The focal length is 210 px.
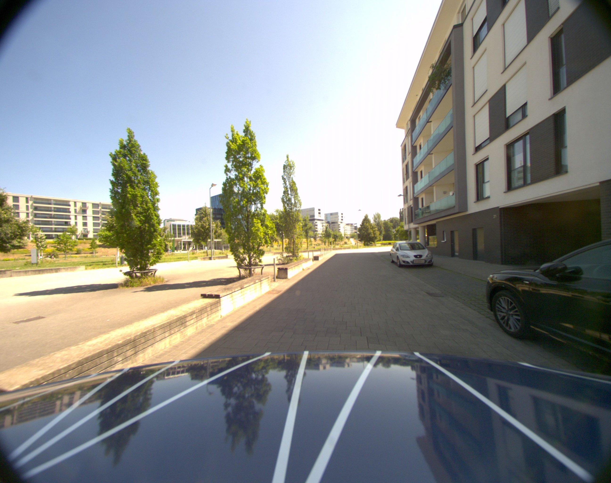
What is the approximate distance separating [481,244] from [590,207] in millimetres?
4270

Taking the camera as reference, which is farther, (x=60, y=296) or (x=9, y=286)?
(x=9, y=286)

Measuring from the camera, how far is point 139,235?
9729 mm

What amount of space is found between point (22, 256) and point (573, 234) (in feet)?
346

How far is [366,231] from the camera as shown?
2050 inches

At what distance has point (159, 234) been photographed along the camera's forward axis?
32.8 ft

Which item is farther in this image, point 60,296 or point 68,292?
point 68,292

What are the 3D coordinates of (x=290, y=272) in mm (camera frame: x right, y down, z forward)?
(-755, 1375, 10147)

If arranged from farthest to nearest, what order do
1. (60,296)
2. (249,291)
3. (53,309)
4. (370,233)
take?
(370,233)
(60,296)
(53,309)
(249,291)

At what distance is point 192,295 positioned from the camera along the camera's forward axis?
767 centimetres

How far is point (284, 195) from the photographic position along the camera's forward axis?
1599cm

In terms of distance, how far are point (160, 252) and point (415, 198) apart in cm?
2399

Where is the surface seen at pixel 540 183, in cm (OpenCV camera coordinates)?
(914, -234, 838)

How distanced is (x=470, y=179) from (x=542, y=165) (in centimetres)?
513

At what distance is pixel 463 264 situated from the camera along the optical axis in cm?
1214

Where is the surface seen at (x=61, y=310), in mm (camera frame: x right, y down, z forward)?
(-7701, 2078, 6741)

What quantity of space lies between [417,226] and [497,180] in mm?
14474

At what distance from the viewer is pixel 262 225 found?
953 cm

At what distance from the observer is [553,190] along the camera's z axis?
786 centimetres

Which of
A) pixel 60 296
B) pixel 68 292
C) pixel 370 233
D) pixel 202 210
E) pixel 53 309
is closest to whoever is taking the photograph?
pixel 53 309

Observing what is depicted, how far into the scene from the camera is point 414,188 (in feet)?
77.9

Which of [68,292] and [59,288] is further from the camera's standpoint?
[59,288]

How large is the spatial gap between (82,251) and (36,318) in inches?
3618
